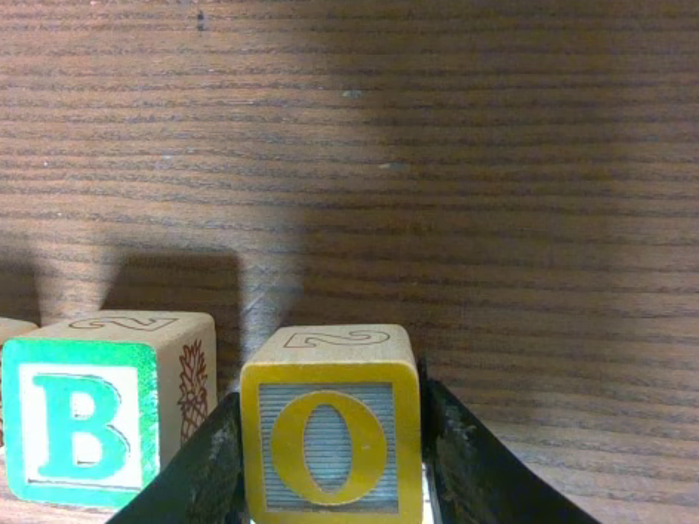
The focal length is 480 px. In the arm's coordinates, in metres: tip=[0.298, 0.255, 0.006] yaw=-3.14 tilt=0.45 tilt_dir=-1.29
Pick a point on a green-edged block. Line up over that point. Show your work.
Green-edged block: pixel (79, 384)
Where the gripper would land: (321, 431)
Error right in the picture ≈ -0.041 m
Error up in the picture ≈ 0.012 m
Picture right, in the arm's axes = (cos(yaw), sin(yaw)) = (cos(-3.14), sin(-3.14)) = (-1.000, -0.002)
Picture up, in the arm's axes = (-sin(yaw), cos(yaw)) = (0.002, -1.000)
Move = error right × picture right + error up × picture up = -0.041 × (-1.000, -0.002) + 0.012 × (0.002, -1.000) = (0.041, -0.012) m
Goal = tip + move = (0.298, 0.255) + (0.041, -0.012) = (0.339, 0.243) m
Distance to move = √(0.041² + (-0.012)²) = 0.043 m
Lined up to begin with (within 0.02 m)? 0.043 ≥ 0.02, so no
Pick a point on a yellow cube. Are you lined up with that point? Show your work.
Yellow cube: pixel (329, 376)
Where the gripper would land: (321, 431)
Error right in the picture ≈ 0.004 m
Error up in the picture ≈ 0.015 m
Picture right, in the arm's axes = (cos(yaw), sin(yaw)) = (cos(-3.14), sin(-3.14)) = (-1.000, -0.002)
Picture up, in the arm's axes = (-sin(yaw), cos(yaw)) = (0.002, -1.000)
Move = error right × picture right + error up × picture up = 0.004 × (-1.000, -0.002) + 0.015 × (0.002, -1.000) = (-0.004, -0.015) m
Goal = tip + move = (0.298, 0.255) + (-0.004, -0.015) = (0.294, 0.240) m
Distance to move = √((-0.004)² + (-0.015)²) = 0.016 m
Lined up (within 0.02 m)? 0.016 < 0.02, so yes
